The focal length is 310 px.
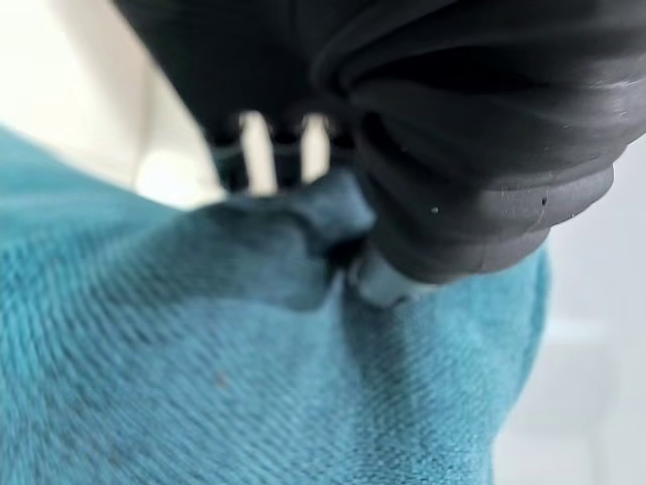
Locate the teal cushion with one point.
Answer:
(203, 364)

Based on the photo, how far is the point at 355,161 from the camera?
0.330 feet

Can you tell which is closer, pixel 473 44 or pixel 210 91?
pixel 473 44

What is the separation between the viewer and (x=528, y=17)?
0.04 metres

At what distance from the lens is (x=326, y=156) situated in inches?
4.80

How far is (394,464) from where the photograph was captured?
0.08 metres

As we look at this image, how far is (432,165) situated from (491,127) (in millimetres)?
13

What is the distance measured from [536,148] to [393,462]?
7.3 centimetres

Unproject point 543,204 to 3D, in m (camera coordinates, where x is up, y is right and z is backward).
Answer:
(0.012, 0.044, -0.066)

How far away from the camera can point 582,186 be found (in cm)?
6.6

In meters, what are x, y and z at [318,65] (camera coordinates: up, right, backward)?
(0.042, -0.003, -0.068)

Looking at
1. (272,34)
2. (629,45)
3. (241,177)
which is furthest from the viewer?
(241,177)

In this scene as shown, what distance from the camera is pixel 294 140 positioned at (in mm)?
117

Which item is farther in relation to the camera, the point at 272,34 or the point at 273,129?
the point at 273,129

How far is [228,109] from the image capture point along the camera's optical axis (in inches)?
3.83

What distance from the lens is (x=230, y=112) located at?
9.8 centimetres
